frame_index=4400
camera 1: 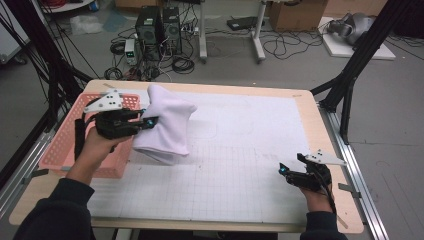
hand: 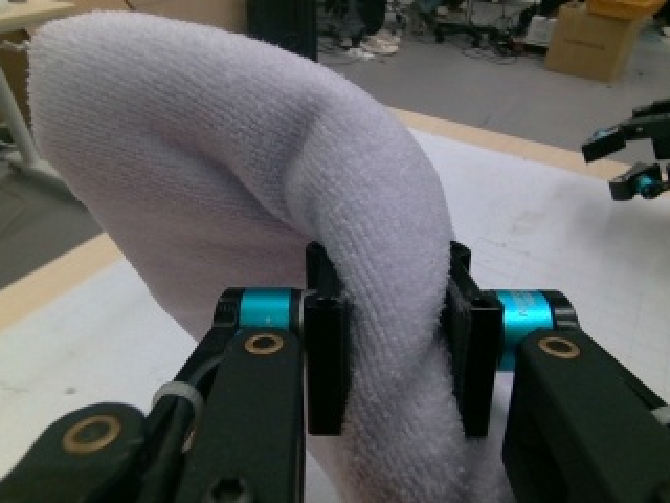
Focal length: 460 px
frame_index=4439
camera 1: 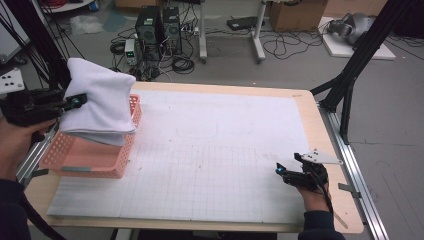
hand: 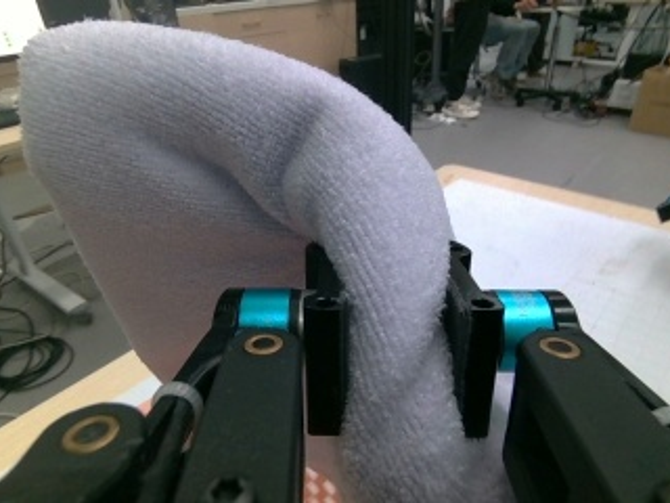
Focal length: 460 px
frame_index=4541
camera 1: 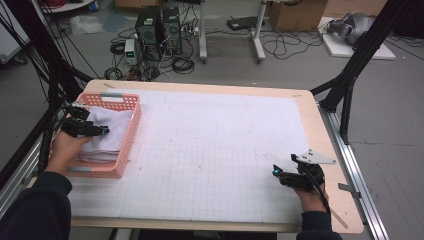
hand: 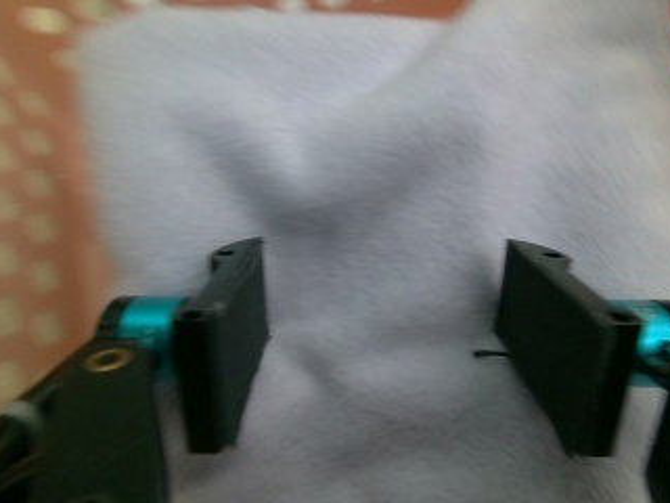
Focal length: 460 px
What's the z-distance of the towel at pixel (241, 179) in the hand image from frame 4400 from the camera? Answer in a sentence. Measured from the camera, the towel at pixel (241, 179) in the hand image from frame 4400 is 3.7 inches away.
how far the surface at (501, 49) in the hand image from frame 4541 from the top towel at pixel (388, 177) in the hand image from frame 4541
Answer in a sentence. In the real scene, the surface at (501, 49) in the hand image from frame 4541 and the top towel at pixel (388, 177) in the hand image from frame 4541 are separated by 2.4 inches, point to point.
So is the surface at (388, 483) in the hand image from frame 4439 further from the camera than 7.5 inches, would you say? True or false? false
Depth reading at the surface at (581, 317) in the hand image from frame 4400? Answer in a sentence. Judging by eye, the surface at (581, 317) in the hand image from frame 4400 is 14.2 inches from the camera.
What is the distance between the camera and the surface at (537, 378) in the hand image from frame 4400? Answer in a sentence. The camera sees the surface at (537, 378) in the hand image from frame 4400 at a depth of 2.6 inches.
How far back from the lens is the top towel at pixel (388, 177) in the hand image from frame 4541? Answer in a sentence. The distance between the camera and the top towel at pixel (388, 177) in the hand image from frame 4541 comes out to 5.5 inches.
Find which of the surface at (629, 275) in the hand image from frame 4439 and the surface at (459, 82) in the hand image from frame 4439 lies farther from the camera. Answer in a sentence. When the surface at (629, 275) in the hand image from frame 4439 and the surface at (459, 82) in the hand image from frame 4439 are compared by camera distance, the farther is the surface at (459, 82) in the hand image from frame 4439.
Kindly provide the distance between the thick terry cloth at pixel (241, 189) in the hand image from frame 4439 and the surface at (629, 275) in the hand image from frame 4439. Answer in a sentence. A straight line from the thick terry cloth at pixel (241, 189) in the hand image from frame 4439 to the surface at (629, 275) in the hand image from frame 4439 would be 23.5 inches long.
